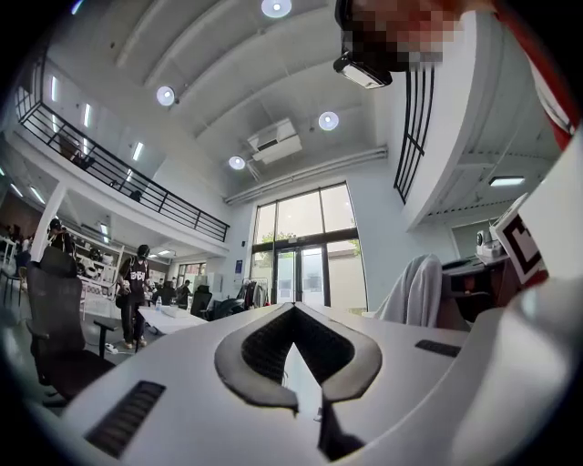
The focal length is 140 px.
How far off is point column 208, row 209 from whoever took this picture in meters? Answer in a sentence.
It's 4.84 m away.
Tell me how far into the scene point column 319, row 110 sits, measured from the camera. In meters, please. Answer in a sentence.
It's about 3.49 m away.
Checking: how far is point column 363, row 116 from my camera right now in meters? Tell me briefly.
3.39 m or so.
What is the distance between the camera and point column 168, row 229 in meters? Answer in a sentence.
It's about 3.31 m away.
